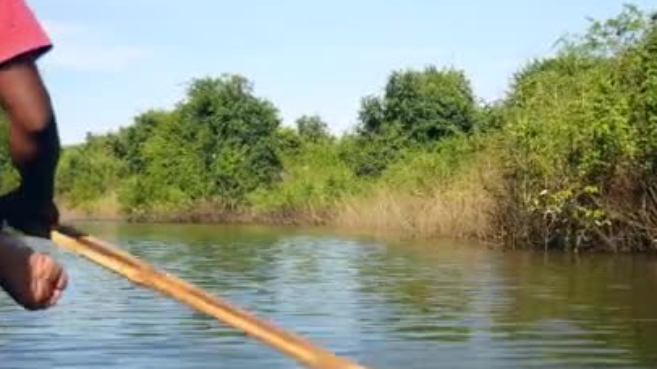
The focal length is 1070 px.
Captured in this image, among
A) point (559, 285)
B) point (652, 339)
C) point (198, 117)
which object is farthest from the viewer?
point (198, 117)

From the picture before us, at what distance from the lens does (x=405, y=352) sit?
6809 millimetres

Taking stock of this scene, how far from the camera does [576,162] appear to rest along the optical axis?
1859 cm

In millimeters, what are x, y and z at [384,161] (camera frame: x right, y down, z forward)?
(2279, -956, 44001)

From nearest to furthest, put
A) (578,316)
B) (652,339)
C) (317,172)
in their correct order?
(652,339) < (578,316) < (317,172)

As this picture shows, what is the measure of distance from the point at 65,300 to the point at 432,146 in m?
34.3

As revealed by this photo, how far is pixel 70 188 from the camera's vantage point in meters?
58.7

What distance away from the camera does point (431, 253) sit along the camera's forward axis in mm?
18501

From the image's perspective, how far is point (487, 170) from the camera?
71.0 ft

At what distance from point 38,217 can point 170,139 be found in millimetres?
50617

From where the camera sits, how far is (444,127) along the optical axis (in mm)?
44810

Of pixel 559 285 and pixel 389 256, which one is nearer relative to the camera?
pixel 559 285

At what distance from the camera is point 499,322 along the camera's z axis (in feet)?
27.4

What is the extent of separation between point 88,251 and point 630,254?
1612cm

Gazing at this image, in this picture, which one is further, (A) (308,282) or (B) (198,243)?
(B) (198,243)

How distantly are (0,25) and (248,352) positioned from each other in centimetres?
435

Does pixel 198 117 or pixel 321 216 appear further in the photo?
pixel 198 117

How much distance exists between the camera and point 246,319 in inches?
153

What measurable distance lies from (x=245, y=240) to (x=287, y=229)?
943 cm

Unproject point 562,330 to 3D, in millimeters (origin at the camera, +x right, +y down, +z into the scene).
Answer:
(1702, 1068, 7846)

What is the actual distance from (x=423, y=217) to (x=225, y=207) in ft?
74.8

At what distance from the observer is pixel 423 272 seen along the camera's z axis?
1385cm

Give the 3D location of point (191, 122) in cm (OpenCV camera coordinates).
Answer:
(-669, -305, 5226)
